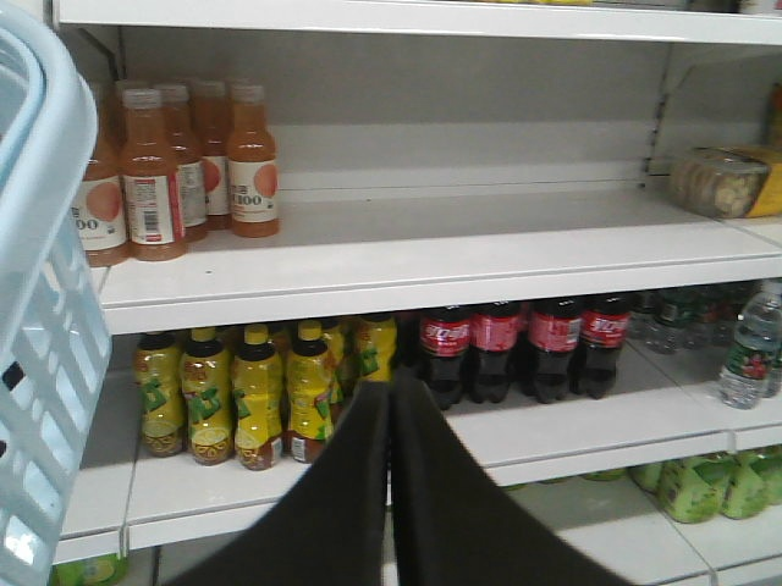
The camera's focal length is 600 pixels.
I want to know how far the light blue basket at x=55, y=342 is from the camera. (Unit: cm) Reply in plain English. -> Depth: 20.4 cm.
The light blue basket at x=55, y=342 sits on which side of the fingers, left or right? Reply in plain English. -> Looks like left.
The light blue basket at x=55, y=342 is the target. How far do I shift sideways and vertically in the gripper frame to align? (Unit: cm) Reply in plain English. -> Move the gripper 11.0 cm to the left and 2.4 cm down.
